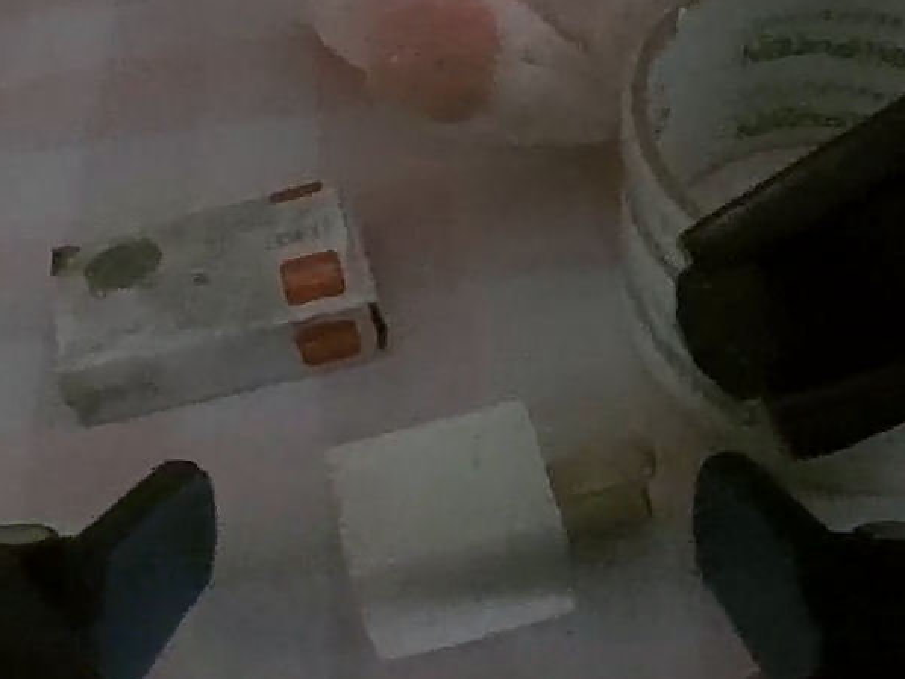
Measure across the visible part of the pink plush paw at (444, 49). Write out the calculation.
Real size ≈ 2.0 cm
Opposite edges: (376, 36), (496, 60)
Apparent size = sqrt((496 - 376)^2 + (60 - 36)^2) = 122 px
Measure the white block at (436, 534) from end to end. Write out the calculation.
Real size ≈ 2.8 cm
Opposite edges: (346, 558), (556, 504)
Apparent size = sqrt((556 - 346)^2 + (558 - 504)^2) = 217 px
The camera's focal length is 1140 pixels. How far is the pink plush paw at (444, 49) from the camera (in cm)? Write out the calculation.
Depth = focal length * real size / apparent size = 1140 * 2.0 / 122 = 18.7 cm
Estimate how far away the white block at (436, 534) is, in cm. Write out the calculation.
Depth = focal length * real size / apparent size = 1140 * 2.8 / 217 = 14.7 cm
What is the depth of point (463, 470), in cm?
14.7
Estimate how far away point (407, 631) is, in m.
0.145
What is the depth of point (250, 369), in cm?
18.6
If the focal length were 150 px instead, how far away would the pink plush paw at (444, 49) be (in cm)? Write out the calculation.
Depth = focal length * real size / apparent size = 150 * 2.0 / 122 = 2.5 cm
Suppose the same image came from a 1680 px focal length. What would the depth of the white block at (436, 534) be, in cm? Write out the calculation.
Depth = focal length * real size / apparent size = 1680 * 2.8 / 217 = 21.7 cm
